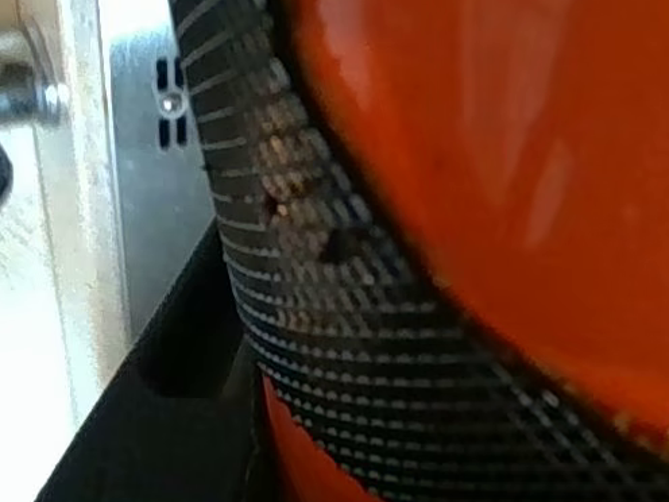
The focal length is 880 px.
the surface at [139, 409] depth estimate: 3.6 in
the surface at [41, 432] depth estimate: 24.8 in
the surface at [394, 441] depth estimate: 2.8 in
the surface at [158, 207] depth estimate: 17.5 in
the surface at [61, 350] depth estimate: 23.5 in
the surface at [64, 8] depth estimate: 14.7 in
